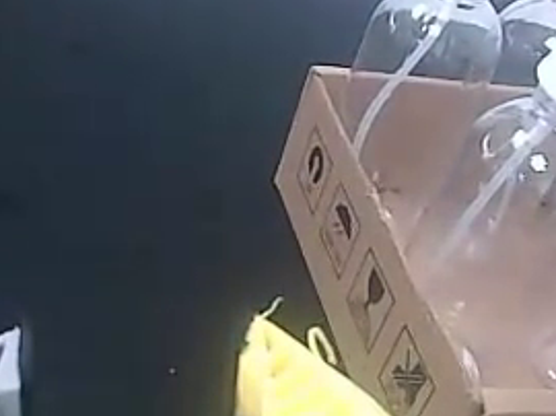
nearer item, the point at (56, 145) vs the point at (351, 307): the point at (351, 307)
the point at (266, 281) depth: 33.9 cm
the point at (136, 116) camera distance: 40.3 cm
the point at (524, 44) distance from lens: 31.1 cm
